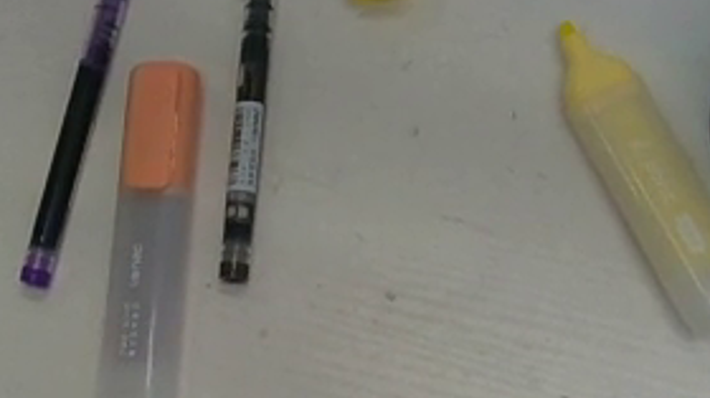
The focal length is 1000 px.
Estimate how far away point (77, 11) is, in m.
0.344
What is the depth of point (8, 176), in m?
0.339
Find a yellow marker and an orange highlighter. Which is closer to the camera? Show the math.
Yellow marker: at (685, 237), depth ≈ 28.2 cm
Orange highlighter: at (138, 389), depth ≈ 31.3 cm
Comparison: 28.2 < 31.3
Closer: yellow marker
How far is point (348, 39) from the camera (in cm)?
32.5
